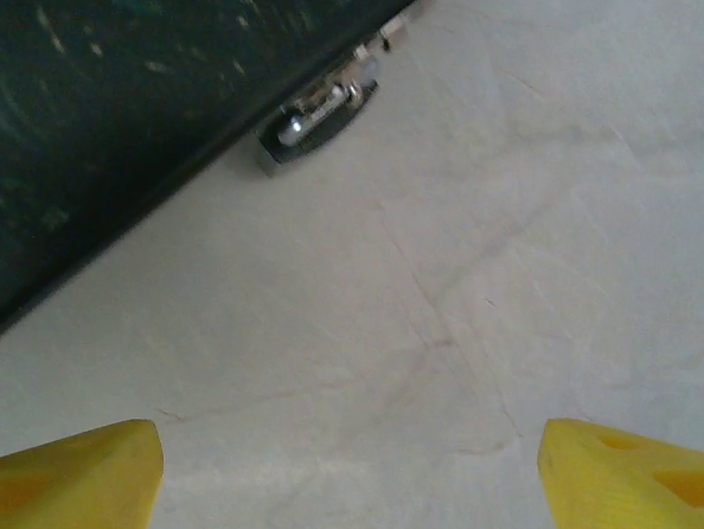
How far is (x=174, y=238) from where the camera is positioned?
13.3cm

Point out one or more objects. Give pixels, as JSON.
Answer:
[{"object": "padlock", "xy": [318, 107]}]

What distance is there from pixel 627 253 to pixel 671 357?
0.063 m

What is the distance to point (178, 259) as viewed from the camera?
0.441ft

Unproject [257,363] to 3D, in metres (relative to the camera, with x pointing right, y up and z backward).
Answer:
(-0.030, -0.031, -0.147)

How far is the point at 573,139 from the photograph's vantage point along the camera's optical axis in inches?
7.29

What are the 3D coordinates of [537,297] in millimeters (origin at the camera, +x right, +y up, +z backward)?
(75, -13, -188)

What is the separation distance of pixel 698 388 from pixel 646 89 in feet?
0.496

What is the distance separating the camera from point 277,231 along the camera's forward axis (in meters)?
0.145

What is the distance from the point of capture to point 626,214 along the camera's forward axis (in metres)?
0.201

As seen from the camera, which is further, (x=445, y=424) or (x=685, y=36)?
(x=685, y=36)

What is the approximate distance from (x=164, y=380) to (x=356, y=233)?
2.94 inches

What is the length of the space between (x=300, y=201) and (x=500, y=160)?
79 millimetres

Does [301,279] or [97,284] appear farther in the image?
[301,279]

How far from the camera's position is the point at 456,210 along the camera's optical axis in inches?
6.63

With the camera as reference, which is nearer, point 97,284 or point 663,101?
point 97,284

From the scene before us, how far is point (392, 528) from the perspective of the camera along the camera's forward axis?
174 mm

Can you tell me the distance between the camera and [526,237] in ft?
0.597
